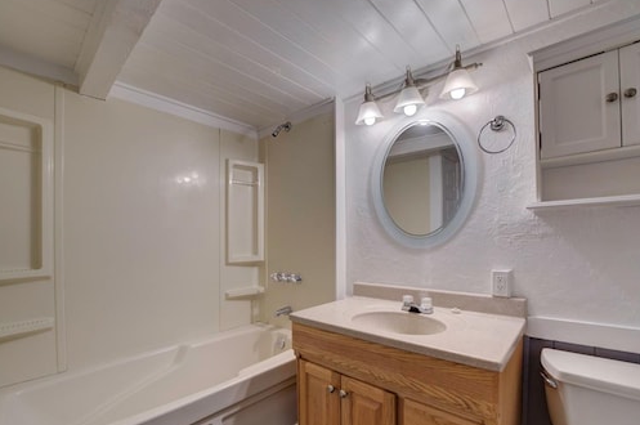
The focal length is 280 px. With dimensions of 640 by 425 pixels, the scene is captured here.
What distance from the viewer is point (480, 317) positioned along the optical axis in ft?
4.08

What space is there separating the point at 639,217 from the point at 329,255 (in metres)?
1.57

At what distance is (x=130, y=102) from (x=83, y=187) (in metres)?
0.62

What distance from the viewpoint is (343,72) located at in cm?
172

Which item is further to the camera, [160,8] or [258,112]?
[258,112]

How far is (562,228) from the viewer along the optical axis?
1.14m

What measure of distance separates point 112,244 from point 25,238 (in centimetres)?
37

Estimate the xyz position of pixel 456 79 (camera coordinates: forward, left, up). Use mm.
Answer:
(1335, -654, 616)

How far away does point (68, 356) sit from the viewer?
5.51ft

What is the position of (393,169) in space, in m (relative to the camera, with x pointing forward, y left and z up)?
(1.72, -0.46, 0.25)

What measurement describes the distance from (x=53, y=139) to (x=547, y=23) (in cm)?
254

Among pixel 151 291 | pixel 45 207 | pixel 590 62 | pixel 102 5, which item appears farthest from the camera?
pixel 151 291

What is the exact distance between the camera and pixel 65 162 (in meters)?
1.77

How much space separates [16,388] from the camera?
151 cm

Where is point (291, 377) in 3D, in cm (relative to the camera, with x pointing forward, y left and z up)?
(162, 15, -99)

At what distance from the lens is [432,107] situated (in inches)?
62.3

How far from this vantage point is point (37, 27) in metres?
1.48

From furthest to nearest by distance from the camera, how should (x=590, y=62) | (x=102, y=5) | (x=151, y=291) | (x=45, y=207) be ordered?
(x=151, y=291)
(x=45, y=207)
(x=102, y=5)
(x=590, y=62)

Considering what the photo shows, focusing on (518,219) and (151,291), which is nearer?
(518,219)

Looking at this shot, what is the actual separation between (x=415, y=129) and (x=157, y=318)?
210cm

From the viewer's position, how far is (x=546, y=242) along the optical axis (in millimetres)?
1171

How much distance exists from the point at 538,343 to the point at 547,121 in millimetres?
966
